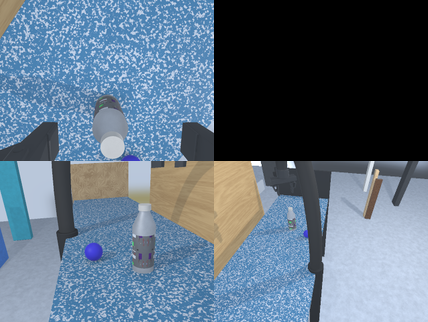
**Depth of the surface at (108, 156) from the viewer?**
18.8cm

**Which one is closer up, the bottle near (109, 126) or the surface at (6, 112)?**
The bottle near (109, 126)

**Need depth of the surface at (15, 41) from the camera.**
33.0cm

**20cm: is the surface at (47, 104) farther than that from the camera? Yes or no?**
Yes

